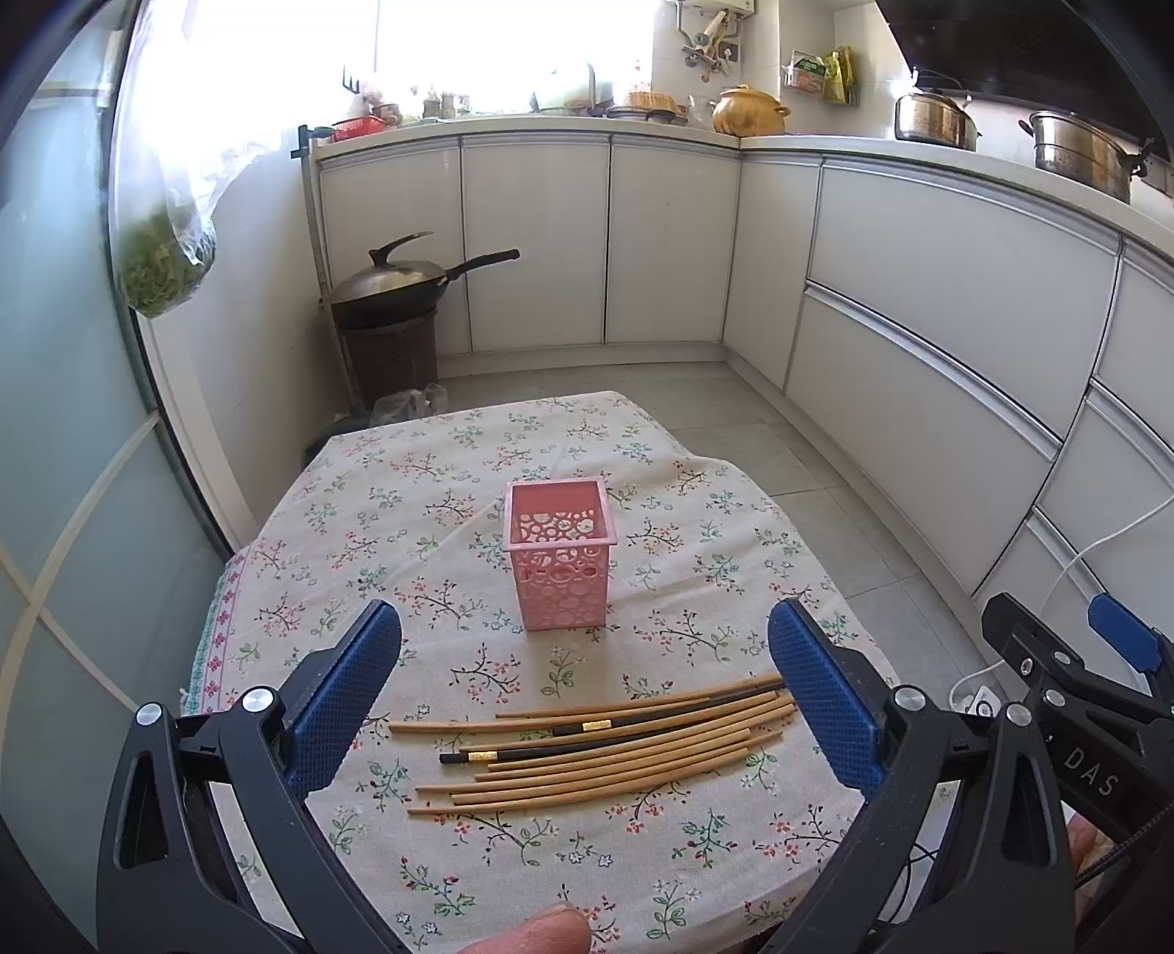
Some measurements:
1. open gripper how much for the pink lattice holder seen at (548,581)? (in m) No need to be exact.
0.07
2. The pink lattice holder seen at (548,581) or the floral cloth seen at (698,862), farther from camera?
pink lattice holder
